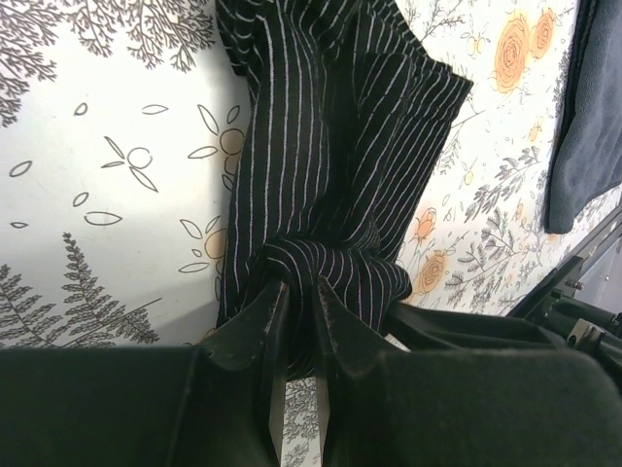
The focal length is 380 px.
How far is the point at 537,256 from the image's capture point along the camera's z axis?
372mm

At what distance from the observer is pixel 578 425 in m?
0.03

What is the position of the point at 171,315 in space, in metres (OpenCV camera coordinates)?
(-0.047, 0.028, 0.136)

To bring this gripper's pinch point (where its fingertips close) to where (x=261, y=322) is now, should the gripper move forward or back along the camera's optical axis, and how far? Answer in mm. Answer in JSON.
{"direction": "back", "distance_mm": 55}

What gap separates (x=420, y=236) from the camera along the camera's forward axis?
22.5 cm

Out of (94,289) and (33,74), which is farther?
(94,289)

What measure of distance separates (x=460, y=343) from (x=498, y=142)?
0.520ft

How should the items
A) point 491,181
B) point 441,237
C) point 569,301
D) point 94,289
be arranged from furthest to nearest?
point 569,301 > point 491,181 > point 441,237 > point 94,289

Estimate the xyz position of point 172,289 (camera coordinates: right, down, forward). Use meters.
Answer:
(-0.046, 0.018, 0.133)

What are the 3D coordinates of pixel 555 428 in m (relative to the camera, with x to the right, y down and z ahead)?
(0.020, 0.015, 0.030)

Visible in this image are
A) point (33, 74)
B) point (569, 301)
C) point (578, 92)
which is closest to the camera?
point (33, 74)

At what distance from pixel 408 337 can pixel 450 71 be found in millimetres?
113

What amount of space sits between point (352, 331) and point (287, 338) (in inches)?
1.87

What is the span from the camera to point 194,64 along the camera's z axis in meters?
0.12

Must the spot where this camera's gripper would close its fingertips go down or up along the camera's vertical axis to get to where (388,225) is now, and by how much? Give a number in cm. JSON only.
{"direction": "up", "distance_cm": 2.3}

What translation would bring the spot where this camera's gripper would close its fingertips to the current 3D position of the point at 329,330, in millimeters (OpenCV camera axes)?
(8, 4, -60)

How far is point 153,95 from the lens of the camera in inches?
4.35

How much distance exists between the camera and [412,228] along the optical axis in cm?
21.7

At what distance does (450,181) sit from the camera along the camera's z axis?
0.23 m

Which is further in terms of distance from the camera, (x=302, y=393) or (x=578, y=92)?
(x=578, y=92)

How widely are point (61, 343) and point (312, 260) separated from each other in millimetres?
84

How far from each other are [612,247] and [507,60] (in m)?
0.52

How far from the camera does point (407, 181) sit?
172mm

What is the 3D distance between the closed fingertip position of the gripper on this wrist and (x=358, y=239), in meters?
0.03

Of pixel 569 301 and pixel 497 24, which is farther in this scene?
pixel 569 301

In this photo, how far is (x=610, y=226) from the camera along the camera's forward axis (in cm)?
53.9

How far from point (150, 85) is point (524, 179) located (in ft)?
0.94
